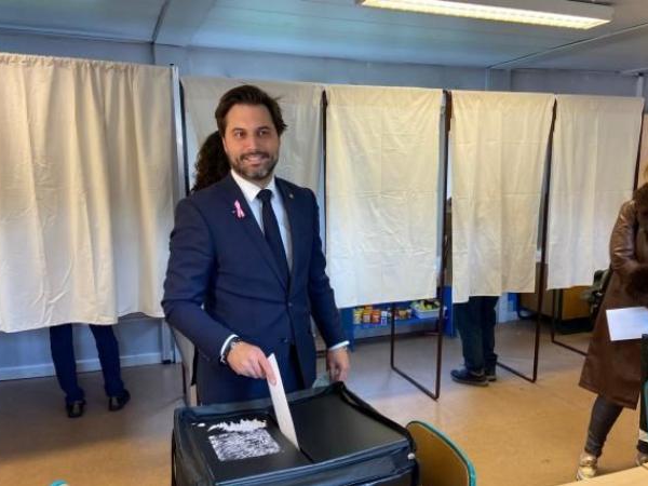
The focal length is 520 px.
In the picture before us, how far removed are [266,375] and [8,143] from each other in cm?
211

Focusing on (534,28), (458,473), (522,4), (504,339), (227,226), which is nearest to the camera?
(458,473)

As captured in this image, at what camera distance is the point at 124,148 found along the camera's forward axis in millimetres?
2824

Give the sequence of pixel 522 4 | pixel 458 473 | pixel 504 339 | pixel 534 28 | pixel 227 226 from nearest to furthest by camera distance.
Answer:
pixel 458 473
pixel 227 226
pixel 522 4
pixel 534 28
pixel 504 339

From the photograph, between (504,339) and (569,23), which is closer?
(569,23)

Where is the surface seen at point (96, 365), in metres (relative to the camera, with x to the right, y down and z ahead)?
(-1.62, 0.87, 3.77)

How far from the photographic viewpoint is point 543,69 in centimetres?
452

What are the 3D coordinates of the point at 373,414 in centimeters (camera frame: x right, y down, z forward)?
(10, 35, 107)

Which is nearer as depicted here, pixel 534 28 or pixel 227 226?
pixel 227 226

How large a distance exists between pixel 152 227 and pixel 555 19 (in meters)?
2.48

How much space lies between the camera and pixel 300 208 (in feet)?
4.90

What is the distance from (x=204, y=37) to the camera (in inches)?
134

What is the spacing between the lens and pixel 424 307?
4.38 m

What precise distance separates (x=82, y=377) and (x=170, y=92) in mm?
2113

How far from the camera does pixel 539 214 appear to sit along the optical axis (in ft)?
11.5

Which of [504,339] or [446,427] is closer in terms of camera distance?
[446,427]

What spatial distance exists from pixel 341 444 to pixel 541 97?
2902mm

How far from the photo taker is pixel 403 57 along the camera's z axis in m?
3.97

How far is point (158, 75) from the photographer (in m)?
2.80

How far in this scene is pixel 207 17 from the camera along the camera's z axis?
9.66 ft

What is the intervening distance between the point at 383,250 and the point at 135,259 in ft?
4.64

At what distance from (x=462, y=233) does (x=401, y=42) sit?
1.37m

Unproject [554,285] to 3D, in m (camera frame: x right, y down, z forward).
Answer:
(1.56, 0.29, 3.46)
